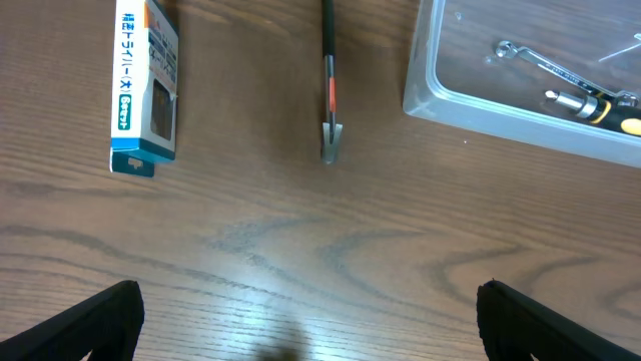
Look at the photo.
Checking the blue-and-white box at 145,40 against the screwdriver at 617,118, the one nearer my gripper is the blue-and-white box.
